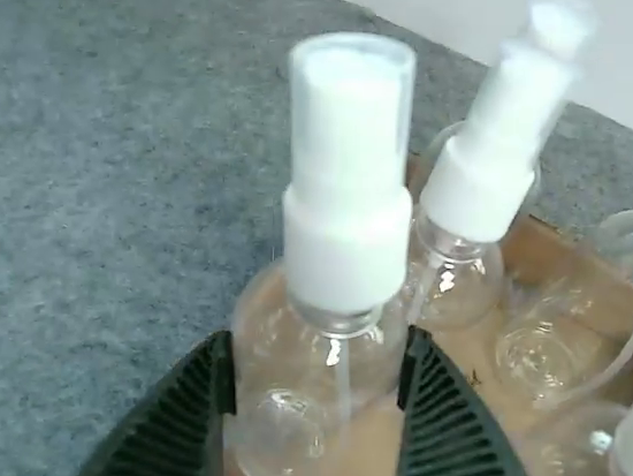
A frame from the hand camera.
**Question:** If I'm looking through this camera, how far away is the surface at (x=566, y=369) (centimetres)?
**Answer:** Approximately 22.2 cm.

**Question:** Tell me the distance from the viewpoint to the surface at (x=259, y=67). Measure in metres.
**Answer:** That's 0.323 m.

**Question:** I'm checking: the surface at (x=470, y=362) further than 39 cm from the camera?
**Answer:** No.

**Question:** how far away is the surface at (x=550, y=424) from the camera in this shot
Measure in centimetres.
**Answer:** The surface at (x=550, y=424) sits about 20.6 cm away.

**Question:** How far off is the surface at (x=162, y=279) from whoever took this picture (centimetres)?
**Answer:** Looks like 23.4 cm.

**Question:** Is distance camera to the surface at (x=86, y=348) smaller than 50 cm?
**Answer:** Yes.

